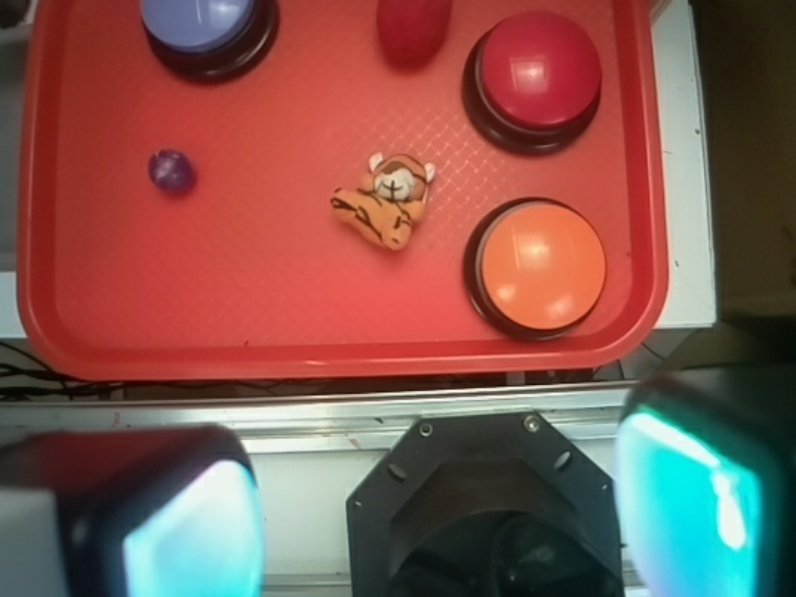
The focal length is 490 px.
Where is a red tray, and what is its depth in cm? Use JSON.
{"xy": [285, 319], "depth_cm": 29.9}
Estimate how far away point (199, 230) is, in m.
0.300
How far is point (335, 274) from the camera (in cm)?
30.2
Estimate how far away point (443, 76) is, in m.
0.311
